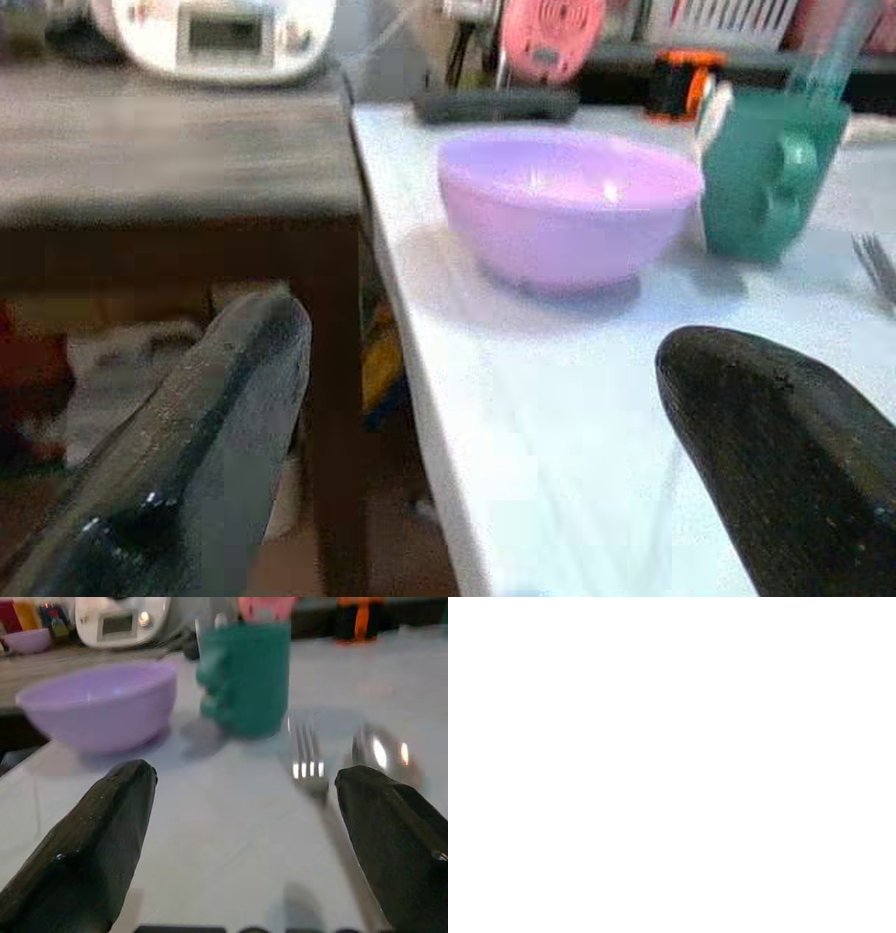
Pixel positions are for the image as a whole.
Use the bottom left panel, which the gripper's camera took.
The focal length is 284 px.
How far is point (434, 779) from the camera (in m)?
0.179
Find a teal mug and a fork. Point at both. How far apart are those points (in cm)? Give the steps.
Teal mug: at (246, 677), depth ≈ 21.5 cm
Fork: at (307, 765), depth ≈ 18.9 cm
Offset in the image plane ≈ 7.6 cm
Depth offset = 21.5 - 18.9 = 2.6 cm
Distance = √(offset in the image plane² + depth offset²) = √(7.6² + 2.6²) = 8.0 cm
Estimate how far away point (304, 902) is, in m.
0.124
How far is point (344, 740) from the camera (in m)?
0.229
